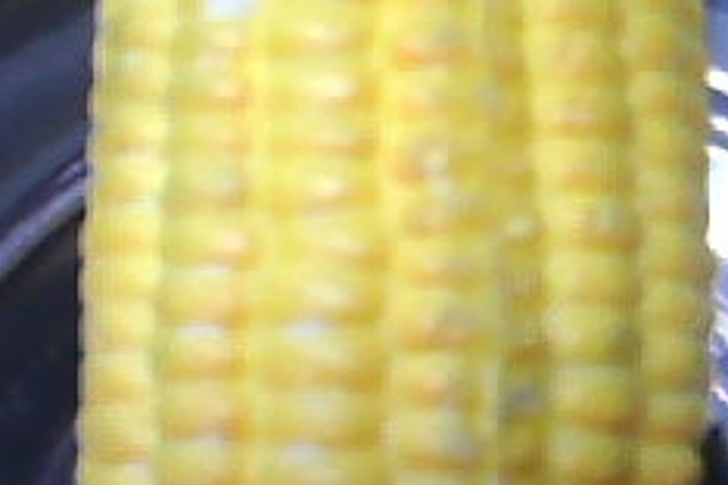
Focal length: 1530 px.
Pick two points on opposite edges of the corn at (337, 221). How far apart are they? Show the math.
Physical span ~ 4.2 cm
Opposite edges: (89, 227), (701, 213)
Apparent span = sqrt((701 - 89)**2 + (227 - 213)**2) = 612 px
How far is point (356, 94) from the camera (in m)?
0.10
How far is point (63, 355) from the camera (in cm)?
23.9
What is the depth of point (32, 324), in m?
0.23
